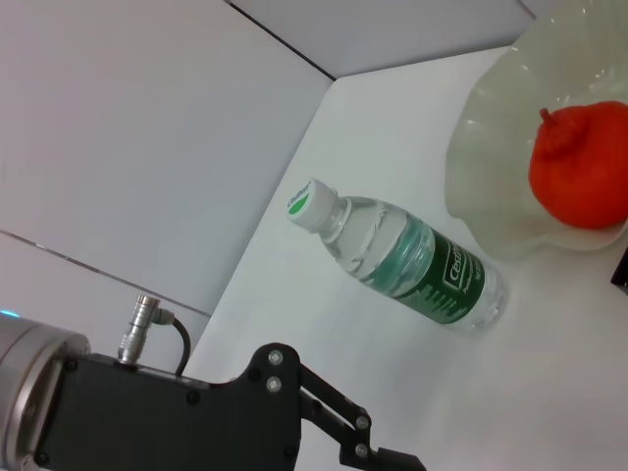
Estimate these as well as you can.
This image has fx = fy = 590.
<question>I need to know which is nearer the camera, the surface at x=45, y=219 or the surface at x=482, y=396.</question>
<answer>The surface at x=482, y=396</answer>
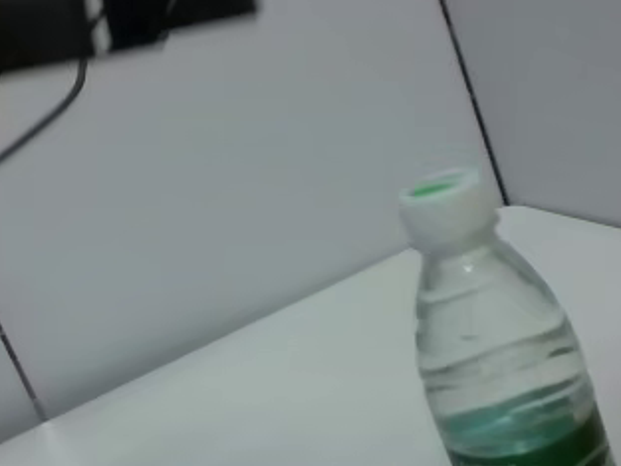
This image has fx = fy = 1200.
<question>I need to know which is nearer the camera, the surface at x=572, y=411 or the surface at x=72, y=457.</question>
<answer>The surface at x=572, y=411</answer>
